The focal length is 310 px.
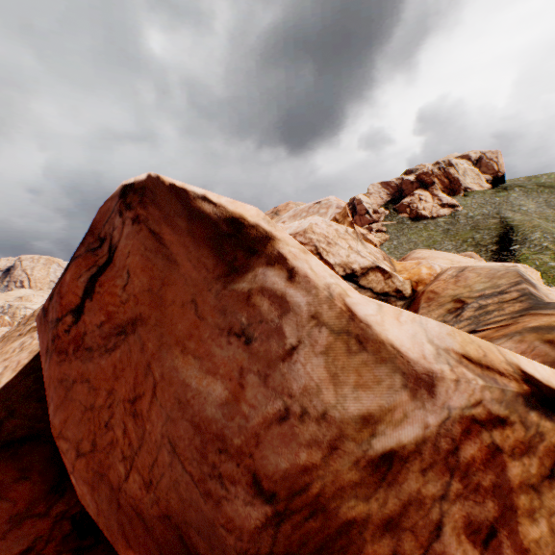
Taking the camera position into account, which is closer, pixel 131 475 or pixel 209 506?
pixel 209 506

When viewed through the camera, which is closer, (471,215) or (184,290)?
(184,290)

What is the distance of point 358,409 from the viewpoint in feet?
13.5

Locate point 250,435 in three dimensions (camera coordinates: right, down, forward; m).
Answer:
(-0.40, 2.30, 4.41)

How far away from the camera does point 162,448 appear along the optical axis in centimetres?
517

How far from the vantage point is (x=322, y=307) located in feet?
14.7

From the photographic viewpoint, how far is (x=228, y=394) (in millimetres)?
4664

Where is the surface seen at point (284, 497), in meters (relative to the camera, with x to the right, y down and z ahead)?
(0.09, 3.02, 4.13)

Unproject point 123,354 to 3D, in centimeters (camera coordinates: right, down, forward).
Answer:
(-314, 157, 621)

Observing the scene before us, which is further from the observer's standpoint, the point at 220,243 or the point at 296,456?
the point at 220,243

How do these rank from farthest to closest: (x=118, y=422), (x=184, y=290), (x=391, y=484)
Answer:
(x=118, y=422) > (x=184, y=290) > (x=391, y=484)

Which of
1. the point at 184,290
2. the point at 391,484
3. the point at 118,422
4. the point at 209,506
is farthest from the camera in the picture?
the point at 118,422

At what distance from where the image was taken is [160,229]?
5.85 m

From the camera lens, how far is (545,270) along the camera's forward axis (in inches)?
1730

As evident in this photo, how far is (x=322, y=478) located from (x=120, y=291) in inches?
197

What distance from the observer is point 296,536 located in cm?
406

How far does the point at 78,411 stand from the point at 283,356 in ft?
17.7

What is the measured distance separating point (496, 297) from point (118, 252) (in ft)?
47.1

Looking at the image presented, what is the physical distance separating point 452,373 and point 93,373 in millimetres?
6819

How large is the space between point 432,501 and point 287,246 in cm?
404

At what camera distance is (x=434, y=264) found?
796 inches

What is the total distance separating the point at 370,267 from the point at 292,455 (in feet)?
50.5

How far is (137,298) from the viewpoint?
5968mm
